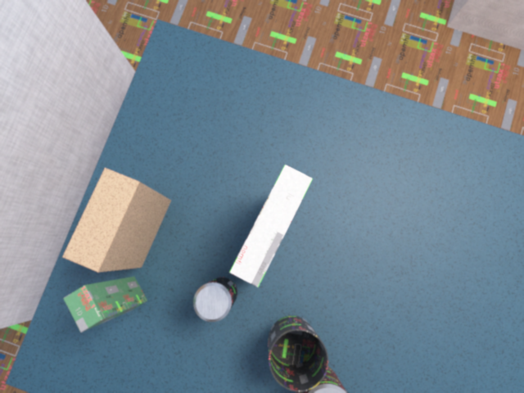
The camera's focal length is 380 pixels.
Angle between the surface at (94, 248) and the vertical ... 90 deg
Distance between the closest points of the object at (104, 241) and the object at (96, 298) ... 1.9cm
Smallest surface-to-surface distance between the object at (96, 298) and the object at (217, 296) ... 10.2cm
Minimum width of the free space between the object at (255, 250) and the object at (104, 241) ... 15.9cm
